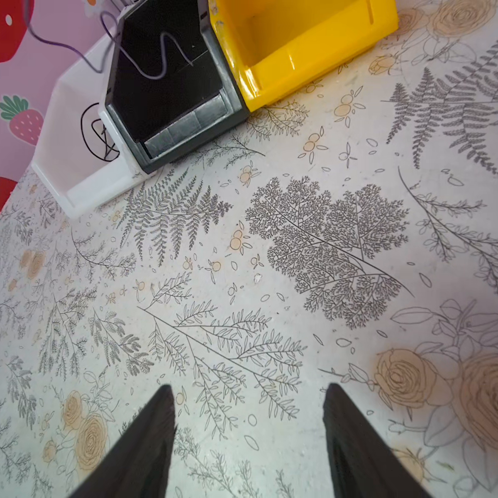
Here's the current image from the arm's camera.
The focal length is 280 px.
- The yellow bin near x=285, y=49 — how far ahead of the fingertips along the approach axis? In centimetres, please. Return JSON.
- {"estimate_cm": 19.5}
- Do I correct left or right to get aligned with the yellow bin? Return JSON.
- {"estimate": "right"}
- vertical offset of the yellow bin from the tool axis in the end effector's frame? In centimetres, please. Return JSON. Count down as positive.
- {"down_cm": -11.5}
